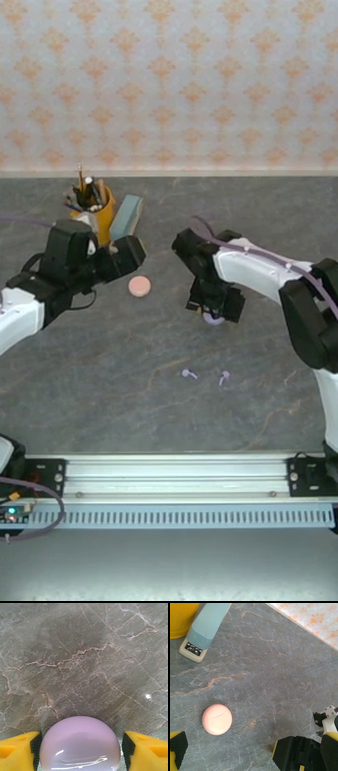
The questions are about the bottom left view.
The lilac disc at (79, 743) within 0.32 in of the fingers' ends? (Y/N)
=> N
